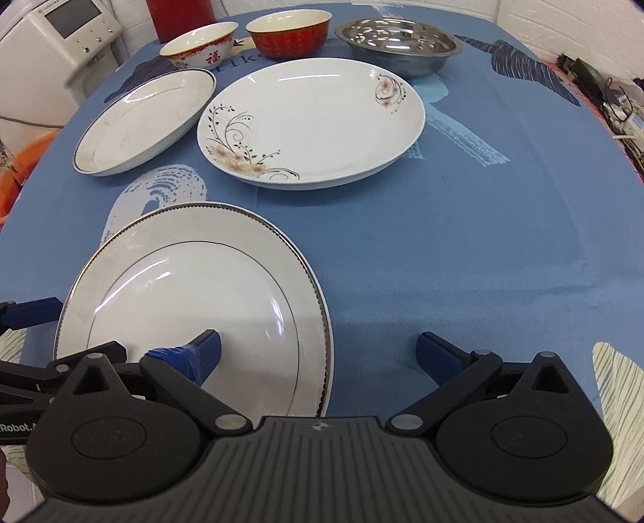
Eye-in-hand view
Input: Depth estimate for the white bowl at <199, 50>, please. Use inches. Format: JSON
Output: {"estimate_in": 11.2}
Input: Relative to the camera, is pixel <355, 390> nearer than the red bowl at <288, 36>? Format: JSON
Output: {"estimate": true}
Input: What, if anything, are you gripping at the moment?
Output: I'm not gripping anything, though one of my fingers is over the edge of a round plate.
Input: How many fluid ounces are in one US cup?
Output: 8 fluid ounces
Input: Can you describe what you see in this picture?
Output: Several plates and bowls sit on a table with a patterned blue covering, with black gripper jaws with blue tips in the foreground.
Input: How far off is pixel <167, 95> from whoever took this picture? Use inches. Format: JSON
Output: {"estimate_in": 11.4}
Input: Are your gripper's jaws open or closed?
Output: They are open.
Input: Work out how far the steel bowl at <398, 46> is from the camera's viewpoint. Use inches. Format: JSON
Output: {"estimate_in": 11.8}
